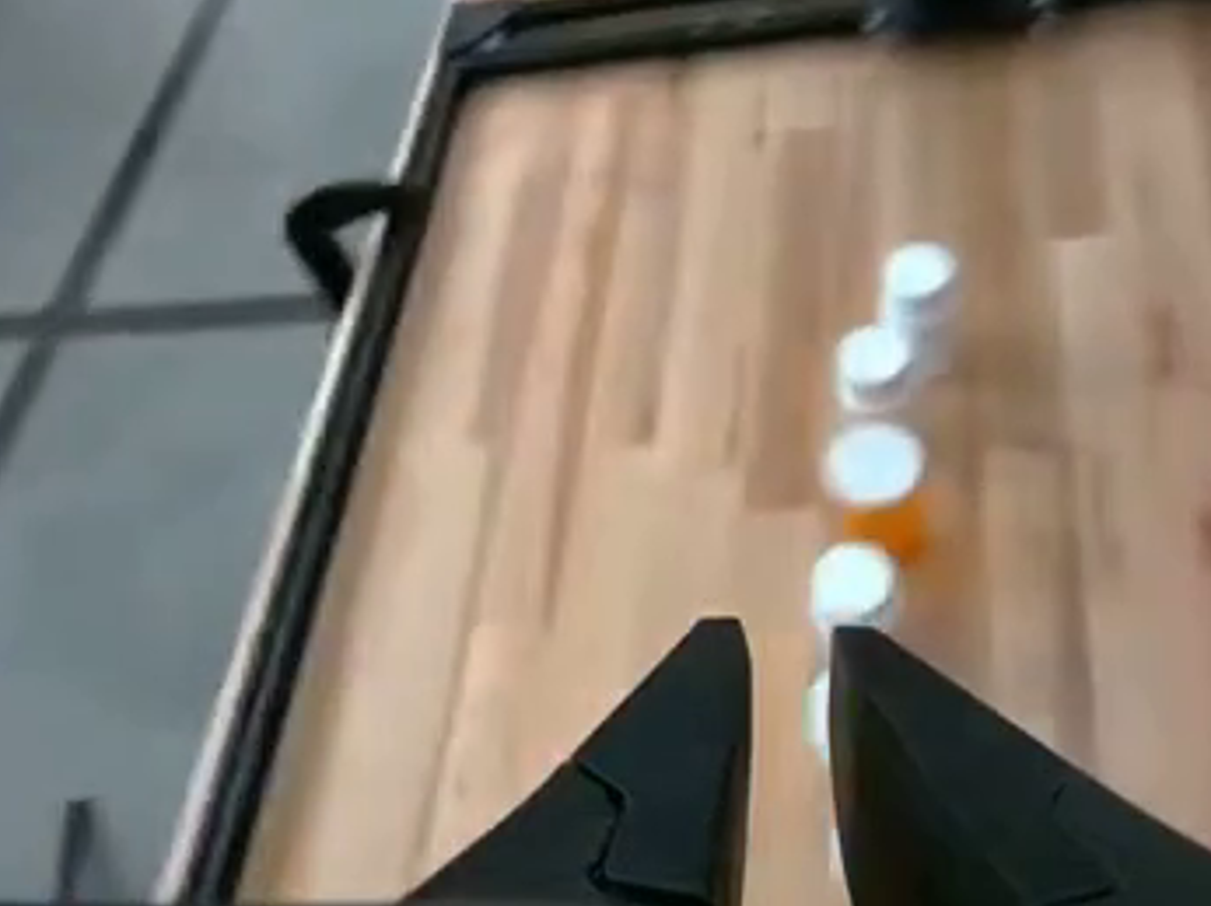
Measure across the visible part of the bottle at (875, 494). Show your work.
Actual size ≈ 4.3 cm
Opposite edges: (827, 494), (922, 494)
Apparent size = 922 − 827 = 95 px
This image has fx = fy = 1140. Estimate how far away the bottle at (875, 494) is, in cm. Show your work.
Depth = focal length × actual size / apparent size = 1140 × 4.3 / 95 = 51.6 cm
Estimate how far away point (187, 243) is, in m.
2.252
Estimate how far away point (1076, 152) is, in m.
0.693
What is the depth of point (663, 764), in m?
0.075
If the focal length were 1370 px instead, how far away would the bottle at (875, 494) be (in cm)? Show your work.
Depth = focal length × actual size / apparent size = 1370 × 4.3 / 95 = 62.0 cm
